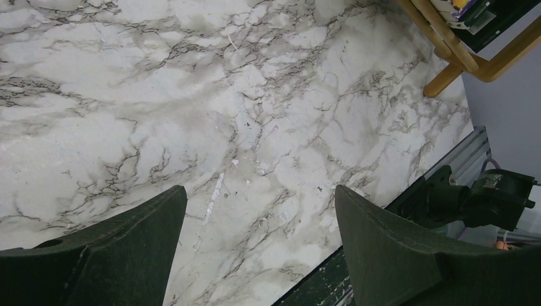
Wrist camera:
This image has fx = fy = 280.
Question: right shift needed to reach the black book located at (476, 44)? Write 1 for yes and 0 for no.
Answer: 1

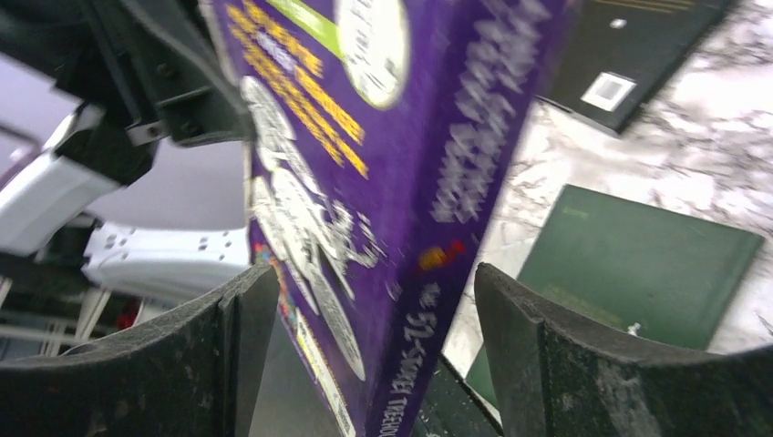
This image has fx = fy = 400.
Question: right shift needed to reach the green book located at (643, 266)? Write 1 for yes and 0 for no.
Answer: 1

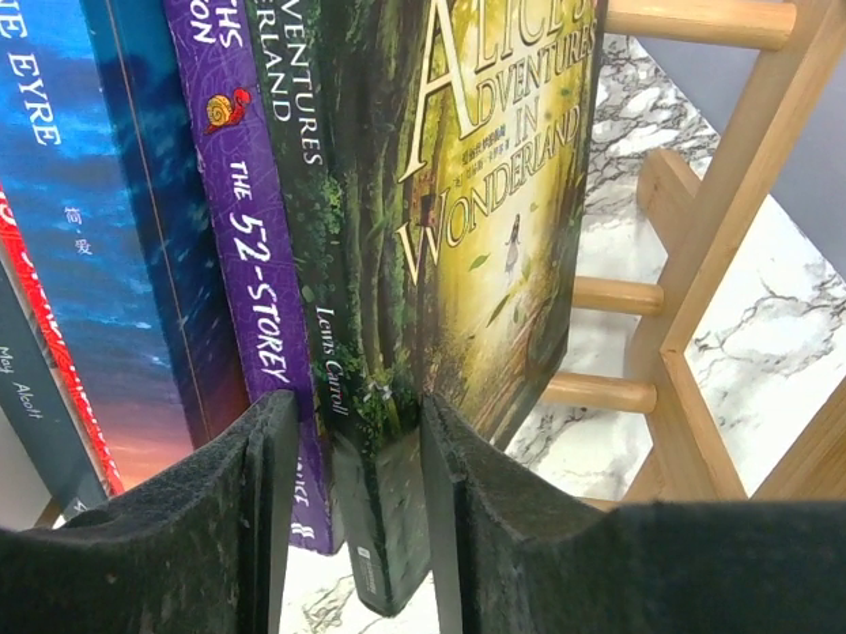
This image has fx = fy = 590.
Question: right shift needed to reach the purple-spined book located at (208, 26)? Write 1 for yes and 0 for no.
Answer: 0

